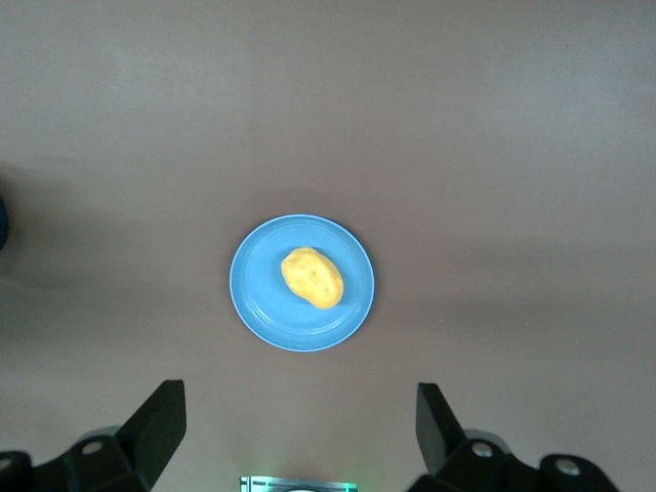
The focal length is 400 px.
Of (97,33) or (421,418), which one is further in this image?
(97,33)

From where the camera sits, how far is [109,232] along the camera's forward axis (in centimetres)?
55.9

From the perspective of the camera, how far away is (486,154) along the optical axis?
0.515m

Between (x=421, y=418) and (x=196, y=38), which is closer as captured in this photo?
(x=421, y=418)

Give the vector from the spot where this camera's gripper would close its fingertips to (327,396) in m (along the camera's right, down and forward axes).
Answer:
(0.006, 0.168, 0.444)

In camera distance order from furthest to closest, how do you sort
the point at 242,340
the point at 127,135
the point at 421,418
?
the point at 242,340 → the point at 127,135 → the point at 421,418

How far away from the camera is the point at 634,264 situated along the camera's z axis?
54.3 cm

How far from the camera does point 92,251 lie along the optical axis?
567 mm

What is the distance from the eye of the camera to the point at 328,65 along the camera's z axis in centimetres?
49.6

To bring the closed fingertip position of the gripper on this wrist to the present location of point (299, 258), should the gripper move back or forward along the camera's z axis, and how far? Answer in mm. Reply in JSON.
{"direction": "forward", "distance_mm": 341}

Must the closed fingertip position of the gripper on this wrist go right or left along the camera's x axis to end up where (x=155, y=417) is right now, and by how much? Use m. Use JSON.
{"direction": "left", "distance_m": 0.044}

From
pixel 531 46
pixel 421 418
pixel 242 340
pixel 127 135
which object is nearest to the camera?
pixel 421 418

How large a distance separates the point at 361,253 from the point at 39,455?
0.635m

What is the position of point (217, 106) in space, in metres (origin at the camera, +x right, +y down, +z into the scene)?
(-0.146, -0.184, 0.513)

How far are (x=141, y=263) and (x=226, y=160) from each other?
0.196m

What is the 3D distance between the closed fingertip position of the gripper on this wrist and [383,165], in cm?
40.5

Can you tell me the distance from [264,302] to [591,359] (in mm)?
486

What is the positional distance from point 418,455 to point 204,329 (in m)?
0.390

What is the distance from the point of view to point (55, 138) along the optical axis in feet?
1.739

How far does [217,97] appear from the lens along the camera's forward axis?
510mm

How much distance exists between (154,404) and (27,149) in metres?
0.570

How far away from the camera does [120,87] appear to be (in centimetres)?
51.2

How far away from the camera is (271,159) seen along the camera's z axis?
20.73 inches

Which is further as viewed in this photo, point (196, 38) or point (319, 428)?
point (319, 428)

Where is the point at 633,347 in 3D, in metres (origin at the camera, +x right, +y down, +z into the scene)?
(0.442, 0.146, 0.572)

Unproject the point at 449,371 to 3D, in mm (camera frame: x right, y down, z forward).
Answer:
(177, 185, 590)

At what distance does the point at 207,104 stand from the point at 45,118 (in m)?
0.221
